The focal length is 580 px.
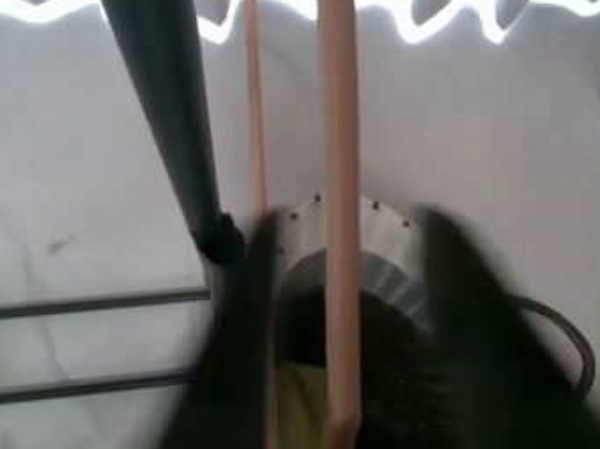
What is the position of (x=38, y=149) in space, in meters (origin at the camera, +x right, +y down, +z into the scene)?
(-0.490, -0.140, 1.058)

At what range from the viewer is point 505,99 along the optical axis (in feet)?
3.949

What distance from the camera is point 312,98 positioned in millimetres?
1149

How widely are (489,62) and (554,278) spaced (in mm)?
478

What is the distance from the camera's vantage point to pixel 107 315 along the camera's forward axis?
1.008 m

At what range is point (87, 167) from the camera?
41.80 inches

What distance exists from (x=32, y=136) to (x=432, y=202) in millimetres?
779

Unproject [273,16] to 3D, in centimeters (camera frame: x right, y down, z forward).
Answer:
(-5.6, -43.0, 117.8)

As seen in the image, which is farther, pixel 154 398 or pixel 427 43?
pixel 427 43

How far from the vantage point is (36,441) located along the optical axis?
37.31 inches

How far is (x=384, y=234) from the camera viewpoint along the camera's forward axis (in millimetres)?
686

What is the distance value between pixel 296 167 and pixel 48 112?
481 millimetres

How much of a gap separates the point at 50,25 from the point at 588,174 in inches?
44.81

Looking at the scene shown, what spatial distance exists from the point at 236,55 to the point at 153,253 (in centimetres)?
43.3

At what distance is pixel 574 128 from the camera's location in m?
1.208

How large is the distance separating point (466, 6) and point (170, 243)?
803 mm

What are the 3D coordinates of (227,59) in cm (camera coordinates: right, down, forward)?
(-14.7, -33.3, 114.7)

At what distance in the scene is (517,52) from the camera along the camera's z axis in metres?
1.233

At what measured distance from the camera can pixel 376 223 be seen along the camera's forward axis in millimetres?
676

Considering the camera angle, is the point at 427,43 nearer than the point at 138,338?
No
